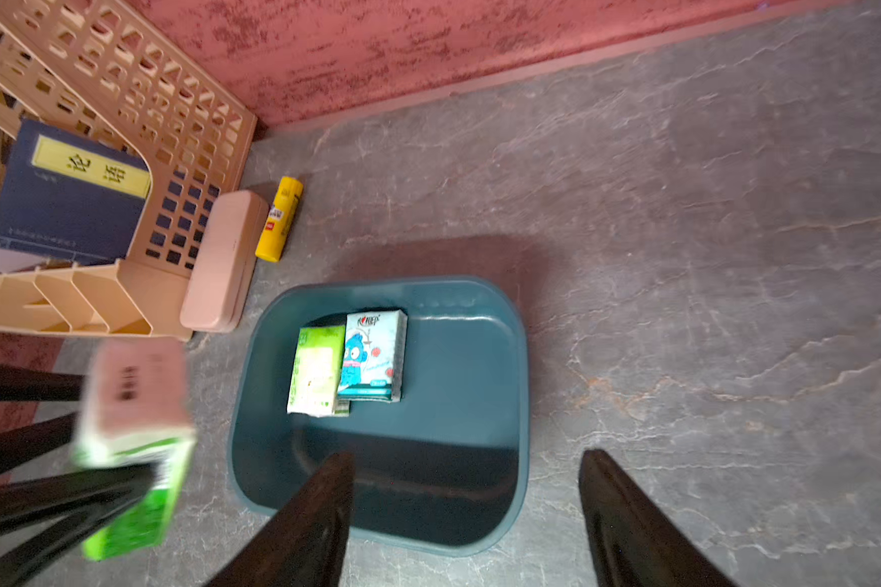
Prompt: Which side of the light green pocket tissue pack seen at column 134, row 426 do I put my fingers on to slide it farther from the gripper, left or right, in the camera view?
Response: right

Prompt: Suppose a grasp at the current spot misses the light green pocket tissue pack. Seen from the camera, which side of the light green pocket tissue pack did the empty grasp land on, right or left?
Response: right

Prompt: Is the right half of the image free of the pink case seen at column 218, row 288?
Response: yes

